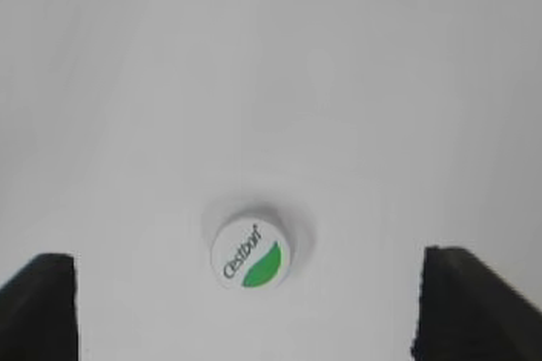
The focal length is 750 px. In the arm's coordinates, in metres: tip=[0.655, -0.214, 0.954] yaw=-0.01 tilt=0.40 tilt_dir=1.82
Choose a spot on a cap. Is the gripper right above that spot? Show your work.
Cap: at (251, 251)
Spot straight below the gripper: (290, 191)
Gap right in the image: about -0.016 m
Gap up in the image: about -0.024 m
Image right, in the arm's axes = (cos(yaw), sin(yaw)) = (cos(-0.01), sin(-0.01)) = (1.000, -0.010)
Image up, in the arm's axes = (-sin(yaw), cos(yaw)) = (0.010, 1.000)
Move = gap right * image right + gap up * image up = -0.016 * (1.000, -0.010) + (-0.024) * (0.010, 1.000) = (-0.016, -0.024) m
Goal = tip + move = (0.655, -0.214) + (-0.016, -0.024) = (0.639, -0.238) m
Length of the move = sqrt((-0.016)^2 + (-0.024)^2) = 0.029 m
Lined up (within 0.02 m)? 0.029 >= 0.02, so no
